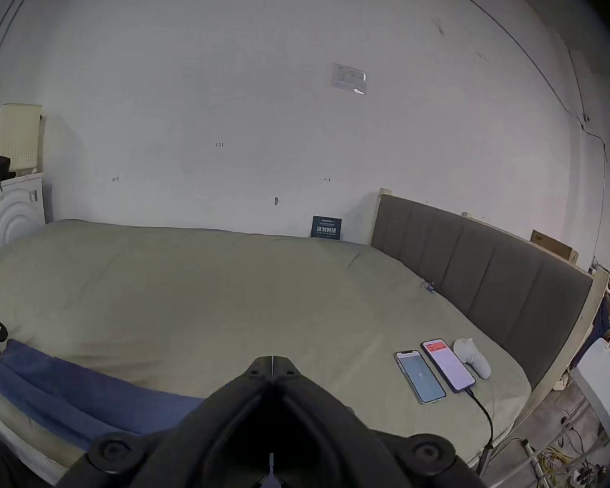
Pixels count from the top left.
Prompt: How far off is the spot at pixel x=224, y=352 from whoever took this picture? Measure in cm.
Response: The depth is 37.6 cm.

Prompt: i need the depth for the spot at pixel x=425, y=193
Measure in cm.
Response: It's about 141.3 cm away.

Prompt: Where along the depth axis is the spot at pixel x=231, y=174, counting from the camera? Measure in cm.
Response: I'd say 113.6 cm.

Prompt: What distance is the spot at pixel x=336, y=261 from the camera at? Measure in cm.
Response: 92.8 cm or so.

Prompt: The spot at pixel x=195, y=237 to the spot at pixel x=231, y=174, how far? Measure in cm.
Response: Somewhere around 40.2 cm.

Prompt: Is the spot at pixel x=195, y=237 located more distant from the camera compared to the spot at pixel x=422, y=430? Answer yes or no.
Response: yes

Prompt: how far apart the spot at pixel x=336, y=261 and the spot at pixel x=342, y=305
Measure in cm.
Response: Somewhere around 33.3 cm.

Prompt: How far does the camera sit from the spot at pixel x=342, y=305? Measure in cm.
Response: 61.0 cm from the camera.

